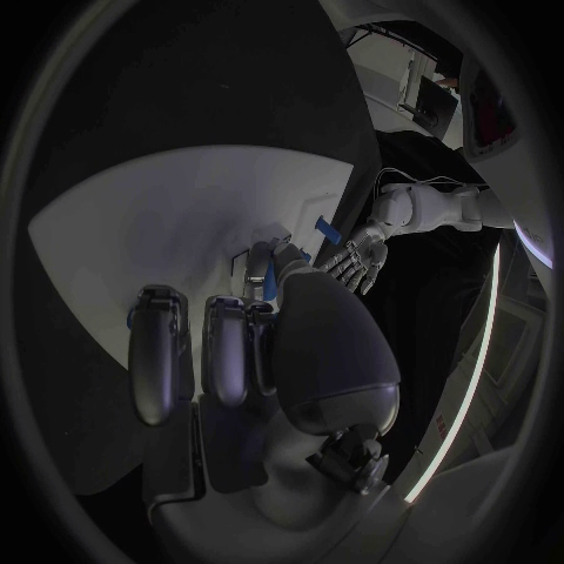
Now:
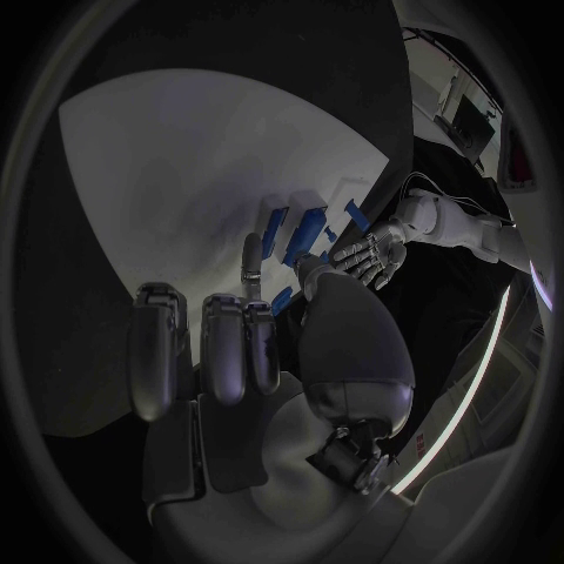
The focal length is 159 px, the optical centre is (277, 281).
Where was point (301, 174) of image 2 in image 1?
[259, 212]
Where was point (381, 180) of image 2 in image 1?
[349, 187]
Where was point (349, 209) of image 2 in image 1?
[320, 227]
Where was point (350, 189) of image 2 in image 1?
[316, 208]
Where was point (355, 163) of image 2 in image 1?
[316, 182]
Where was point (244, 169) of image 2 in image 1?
[199, 228]
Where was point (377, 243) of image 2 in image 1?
[357, 249]
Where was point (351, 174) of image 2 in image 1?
[315, 193]
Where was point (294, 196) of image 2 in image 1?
[255, 235]
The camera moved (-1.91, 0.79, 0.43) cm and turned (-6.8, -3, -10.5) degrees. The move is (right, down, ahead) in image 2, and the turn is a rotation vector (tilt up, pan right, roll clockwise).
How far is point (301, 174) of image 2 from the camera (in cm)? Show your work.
In image 1: (259, 212)
Lens distortion: too large to triangulate
Estimated depth ≈ 12.2 cm
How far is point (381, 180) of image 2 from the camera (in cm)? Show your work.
In image 1: (349, 187)
Lens distortion: too large to triangulate
Estimated depth ≈ 28.0 cm
